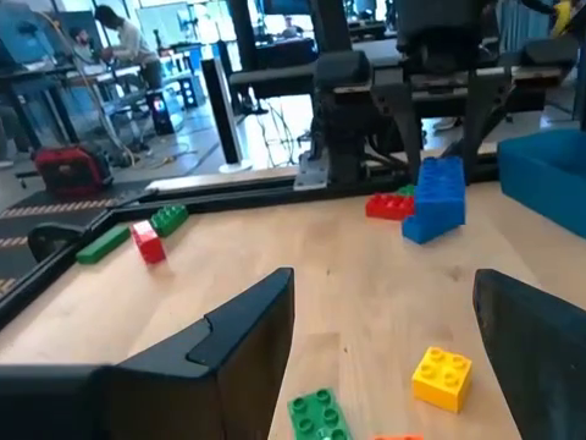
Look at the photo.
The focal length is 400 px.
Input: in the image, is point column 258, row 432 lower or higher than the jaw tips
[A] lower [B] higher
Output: A
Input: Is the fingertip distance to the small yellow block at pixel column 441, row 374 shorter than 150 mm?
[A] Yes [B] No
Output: B
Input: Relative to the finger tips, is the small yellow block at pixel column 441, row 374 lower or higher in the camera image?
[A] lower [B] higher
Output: A
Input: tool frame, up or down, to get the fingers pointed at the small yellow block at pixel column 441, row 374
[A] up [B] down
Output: B
